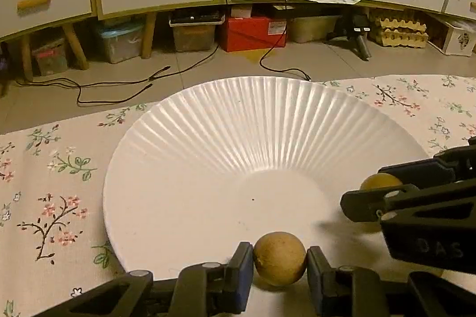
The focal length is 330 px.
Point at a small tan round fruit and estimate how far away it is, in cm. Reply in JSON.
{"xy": [280, 254], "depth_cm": 14.7}
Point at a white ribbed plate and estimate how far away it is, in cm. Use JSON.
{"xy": [231, 162], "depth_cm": 23.4}
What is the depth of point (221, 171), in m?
0.226
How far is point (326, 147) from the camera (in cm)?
24.9
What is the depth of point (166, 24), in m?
1.008
